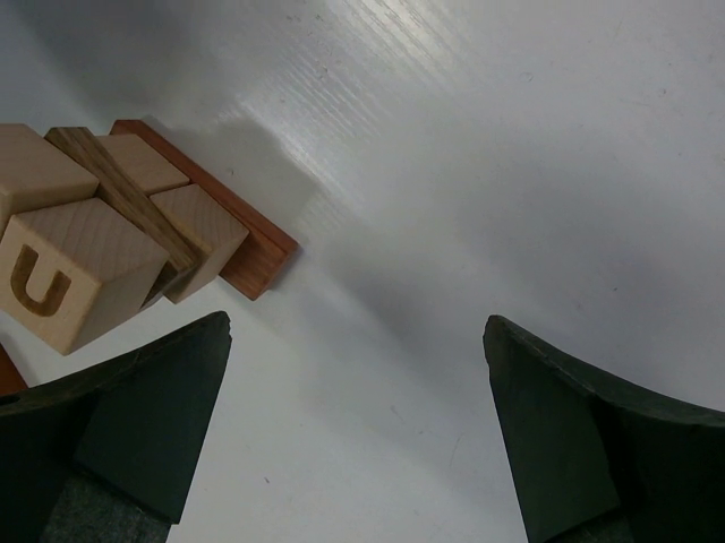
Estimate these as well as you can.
* **the tower at x=126, y=238 distance from viewpoint (m):** 0.132
* **lens-to-spot at pixel x=660, y=204 distance (m):** 0.161
* **farther from camera (the spot at pixel x=176, y=499 vs the spot at pixel x=556, y=319):** spot at pixel x=556, y=319
